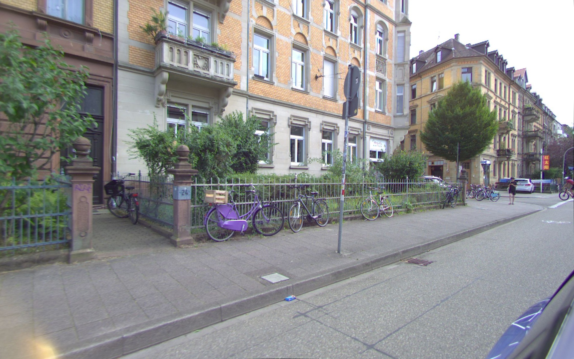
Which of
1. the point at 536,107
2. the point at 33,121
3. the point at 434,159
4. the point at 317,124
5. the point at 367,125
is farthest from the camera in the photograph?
the point at 536,107

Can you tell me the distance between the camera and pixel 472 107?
22149 mm

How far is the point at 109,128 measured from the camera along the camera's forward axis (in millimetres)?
10182

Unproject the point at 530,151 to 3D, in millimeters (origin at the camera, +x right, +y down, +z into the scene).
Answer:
(41134, -3995, 49370)

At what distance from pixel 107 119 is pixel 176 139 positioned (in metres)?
3.71

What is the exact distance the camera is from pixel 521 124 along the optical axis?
48088mm

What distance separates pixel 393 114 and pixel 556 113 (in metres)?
73.5

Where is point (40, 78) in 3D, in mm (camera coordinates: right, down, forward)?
(-3939, -1522, 4816)

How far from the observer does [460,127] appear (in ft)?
73.4

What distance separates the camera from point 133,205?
7.39 metres

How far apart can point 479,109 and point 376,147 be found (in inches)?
333

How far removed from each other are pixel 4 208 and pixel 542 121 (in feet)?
255

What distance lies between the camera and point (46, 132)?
17.3ft

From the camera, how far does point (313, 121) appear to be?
16668 millimetres

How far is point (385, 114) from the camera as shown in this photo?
2125 cm

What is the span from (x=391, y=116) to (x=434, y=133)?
188 inches

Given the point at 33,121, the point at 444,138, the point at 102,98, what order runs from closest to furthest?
the point at 33,121 < the point at 102,98 < the point at 444,138

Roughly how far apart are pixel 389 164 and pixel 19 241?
53.1 feet

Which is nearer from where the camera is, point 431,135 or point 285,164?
point 285,164

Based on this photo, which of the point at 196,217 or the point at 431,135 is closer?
the point at 196,217

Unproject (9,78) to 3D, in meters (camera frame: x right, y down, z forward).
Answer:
(-4.12, -1.41, 4.46)

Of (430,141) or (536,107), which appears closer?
(430,141)

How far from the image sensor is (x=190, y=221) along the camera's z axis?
5.77 metres
